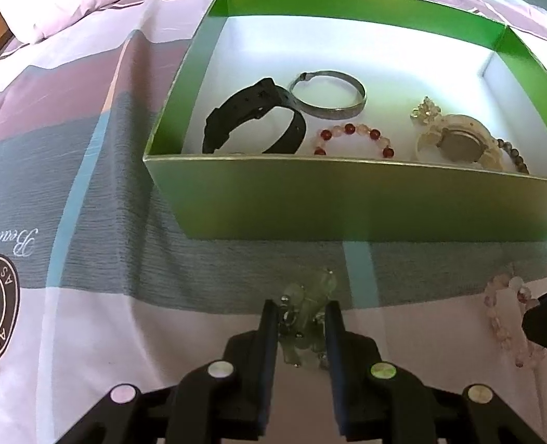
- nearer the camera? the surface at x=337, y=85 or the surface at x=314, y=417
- The surface at x=314, y=417
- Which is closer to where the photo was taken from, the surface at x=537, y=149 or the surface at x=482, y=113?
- The surface at x=537, y=149
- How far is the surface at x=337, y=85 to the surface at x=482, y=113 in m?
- 0.140 metres
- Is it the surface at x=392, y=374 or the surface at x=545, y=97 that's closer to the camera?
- The surface at x=392, y=374
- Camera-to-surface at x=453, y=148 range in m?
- 0.193 metres
